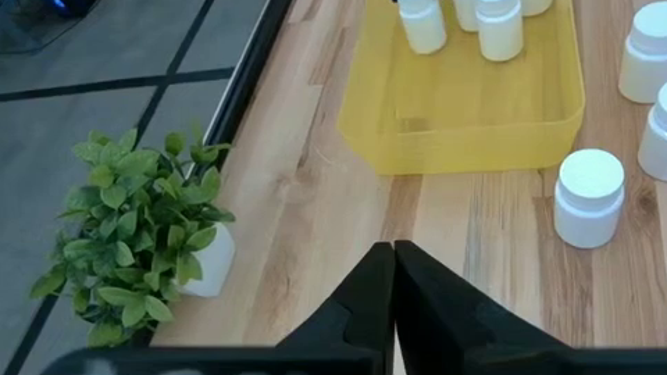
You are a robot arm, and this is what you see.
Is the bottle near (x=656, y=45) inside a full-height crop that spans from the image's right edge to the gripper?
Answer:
yes
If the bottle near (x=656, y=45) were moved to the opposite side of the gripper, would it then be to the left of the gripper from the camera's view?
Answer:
yes
